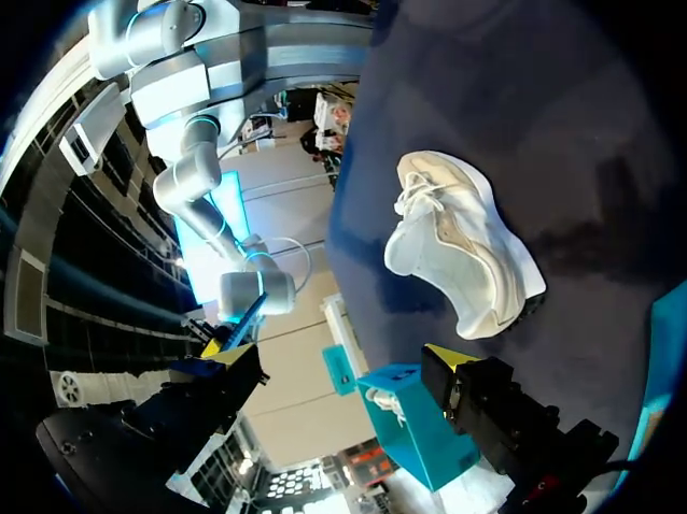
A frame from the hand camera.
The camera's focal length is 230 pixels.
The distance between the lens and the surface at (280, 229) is 8.0 feet.
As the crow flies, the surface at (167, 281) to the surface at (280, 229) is 16.0 feet.
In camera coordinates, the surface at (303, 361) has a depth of 7.0 feet.
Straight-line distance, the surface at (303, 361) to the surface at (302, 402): 1.6 feet.
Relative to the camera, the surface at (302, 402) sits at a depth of 6.6 feet.
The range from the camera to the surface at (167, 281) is 15.9 feet.
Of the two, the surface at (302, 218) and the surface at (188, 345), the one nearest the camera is the surface at (302, 218).
